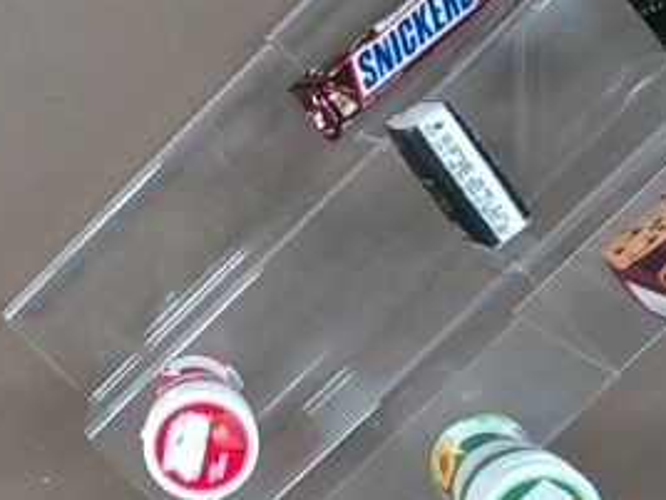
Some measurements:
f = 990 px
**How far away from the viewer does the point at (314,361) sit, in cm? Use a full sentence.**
From the viewpoint of this photo, the point at (314,361) is 61.2 centimetres away.

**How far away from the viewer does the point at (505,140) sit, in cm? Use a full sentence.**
From the viewpoint of this photo, the point at (505,140) is 61.3 centimetres away.

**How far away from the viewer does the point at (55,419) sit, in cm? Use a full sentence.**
From the viewpoint of this photo, the point at (55,419) is 59.7 centimetres away.

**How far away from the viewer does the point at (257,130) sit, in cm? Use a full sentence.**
From the viewpoint of this photo, the point at (257,130) is 59.1 centimetres away.

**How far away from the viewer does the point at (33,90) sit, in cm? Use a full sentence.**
From the viewpoint of this photo, the point at (33,90) is 57.1 centimetres away.

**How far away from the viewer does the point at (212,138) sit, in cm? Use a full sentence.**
From the viewpoint of this photo, the point at (212,138) is 58.6 centimetres away.

